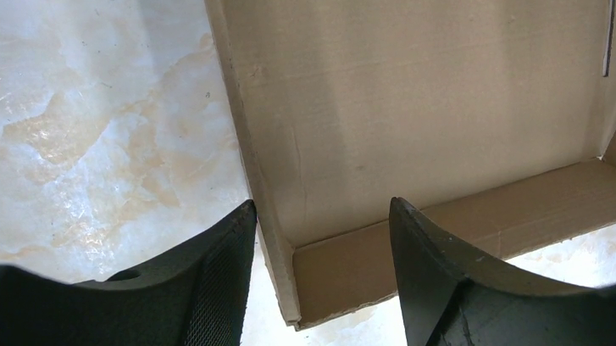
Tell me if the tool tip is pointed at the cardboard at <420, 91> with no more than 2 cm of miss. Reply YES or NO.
NO
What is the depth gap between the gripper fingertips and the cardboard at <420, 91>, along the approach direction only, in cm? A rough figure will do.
9
